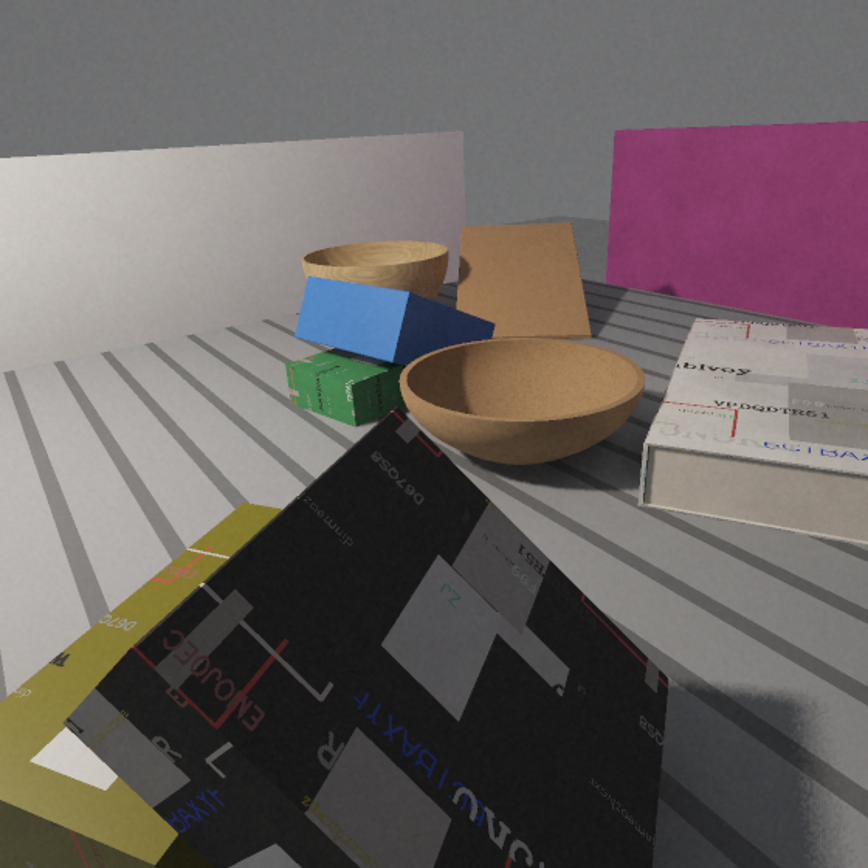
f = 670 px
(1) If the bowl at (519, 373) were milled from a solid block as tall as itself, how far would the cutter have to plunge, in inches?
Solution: 1.6
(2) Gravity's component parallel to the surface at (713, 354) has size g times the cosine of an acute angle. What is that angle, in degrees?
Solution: 90
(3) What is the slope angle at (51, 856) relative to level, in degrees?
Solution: 90
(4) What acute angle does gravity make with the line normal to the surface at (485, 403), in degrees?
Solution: 35
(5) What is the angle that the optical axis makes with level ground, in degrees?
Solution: 25
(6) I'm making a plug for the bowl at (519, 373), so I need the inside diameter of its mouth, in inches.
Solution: 4.8
